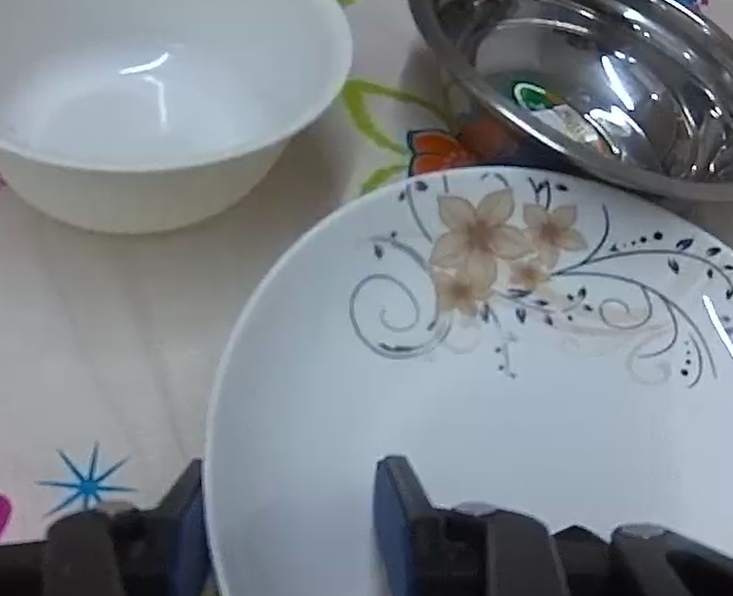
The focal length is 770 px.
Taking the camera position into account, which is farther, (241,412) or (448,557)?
(241,412)

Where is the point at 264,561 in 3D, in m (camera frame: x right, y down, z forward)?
(-0.019, 0.050, 0.140)

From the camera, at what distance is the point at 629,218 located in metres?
0.215

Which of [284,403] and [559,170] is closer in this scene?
[284,403]

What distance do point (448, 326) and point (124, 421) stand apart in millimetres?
86

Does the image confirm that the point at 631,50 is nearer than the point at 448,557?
No

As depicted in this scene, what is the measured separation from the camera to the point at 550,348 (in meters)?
0.207

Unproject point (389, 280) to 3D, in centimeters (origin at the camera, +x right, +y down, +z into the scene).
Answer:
(0.6, -0.4, 19.4)

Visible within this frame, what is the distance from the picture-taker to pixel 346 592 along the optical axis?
0.149m

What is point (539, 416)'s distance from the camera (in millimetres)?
196

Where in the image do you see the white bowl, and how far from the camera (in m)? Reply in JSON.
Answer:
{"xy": [139, 70], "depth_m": 0.236}

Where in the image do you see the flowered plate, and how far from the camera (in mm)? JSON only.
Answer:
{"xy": [552, 410], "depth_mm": 197}

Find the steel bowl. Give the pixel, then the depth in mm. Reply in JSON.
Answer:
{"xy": [603, 70], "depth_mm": 277}

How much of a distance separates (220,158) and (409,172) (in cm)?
9.3

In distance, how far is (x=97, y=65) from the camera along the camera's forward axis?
0.229m

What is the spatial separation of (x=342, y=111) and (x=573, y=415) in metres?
0.126

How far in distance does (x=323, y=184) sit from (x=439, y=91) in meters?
0.072

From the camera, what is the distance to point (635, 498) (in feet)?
0.620

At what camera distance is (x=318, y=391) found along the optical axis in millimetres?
175

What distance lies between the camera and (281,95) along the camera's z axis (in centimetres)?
21.8
